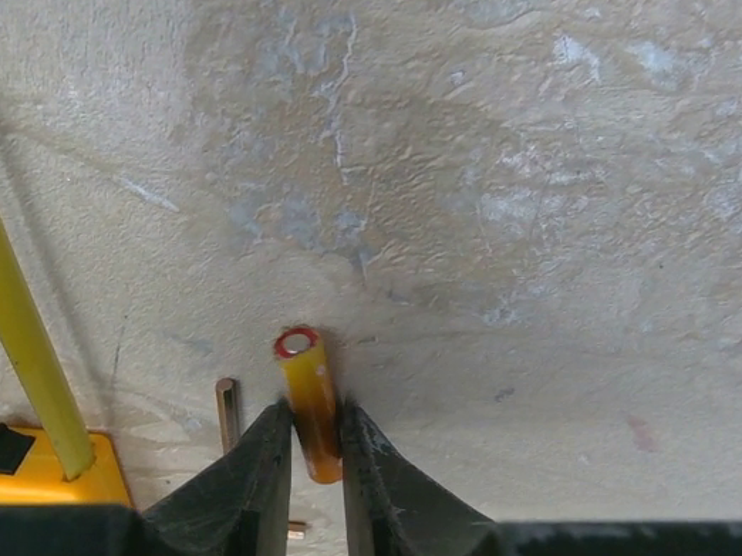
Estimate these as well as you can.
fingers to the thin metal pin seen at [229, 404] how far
2.1 cm
